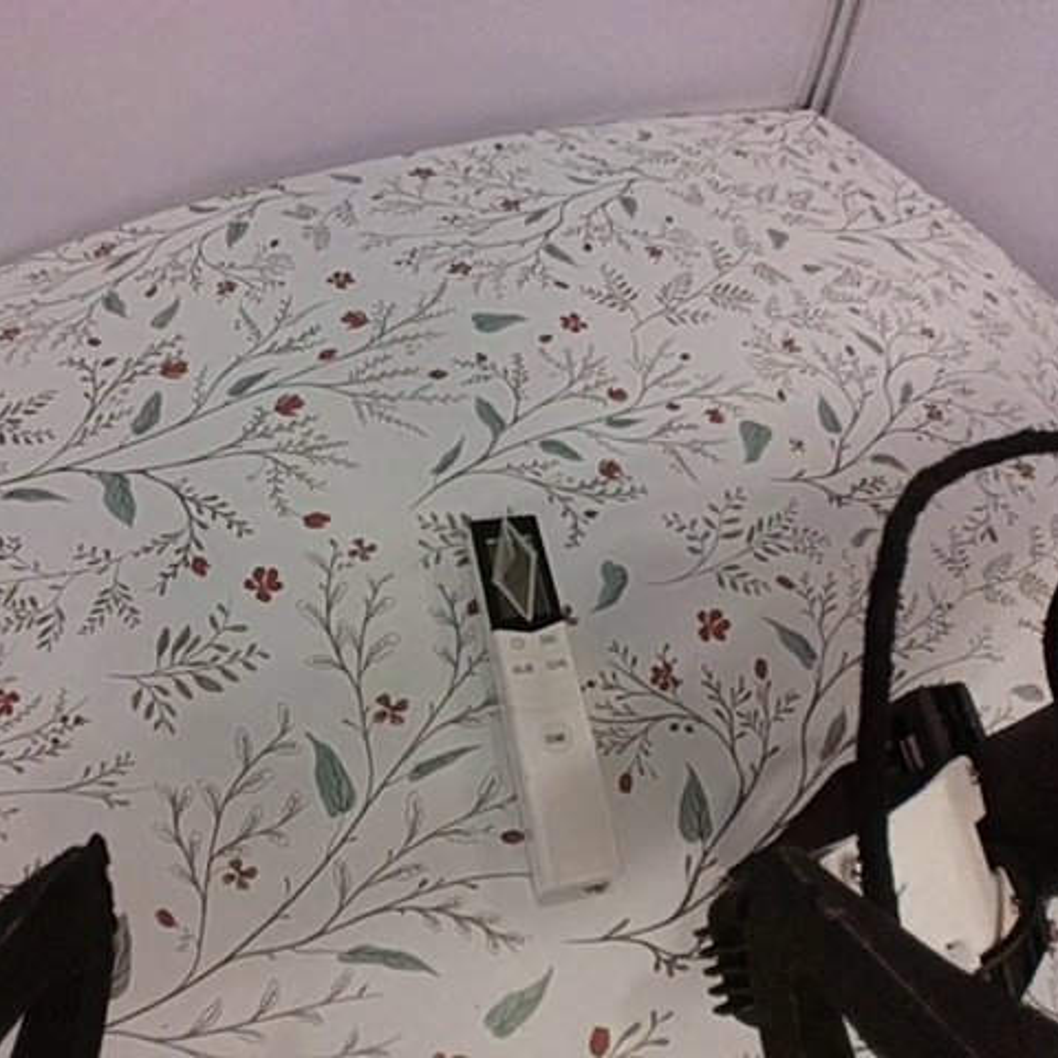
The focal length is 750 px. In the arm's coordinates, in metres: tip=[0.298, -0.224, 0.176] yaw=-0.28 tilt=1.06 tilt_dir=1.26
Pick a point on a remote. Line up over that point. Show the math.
Remote: at (552, 750)
Going straight down, the gripper lands at: (405, 950)
Error right in the picture ≈ 0.051 m
Error up in the picture ≈ 0.069 m
Picture right, in the arm's axes = (cos(yaw), sin(yaw)) = (cos(-0.28), sin(-0.28)) = (0.961, -0.276)
Picture up, in the arm's axes = (-sin(yaw), cos(yaw)) = (0.276, 0.961)
Move = error right × picture right + error up × picture up = 0.051 × (0.961, -0.276) + 0.069 × (0.276, 0.961) = (0.068, 0.052) m
New position = tip + move = (0.298, -0.224) + (0.068, 0.052) = (0.366, -0.172) m
Length of the move = √(0.068² + 0.052²) = 0.086 m
Lined up before the move (within 0.02 m)? 0.086 ≥ 0.02, so no
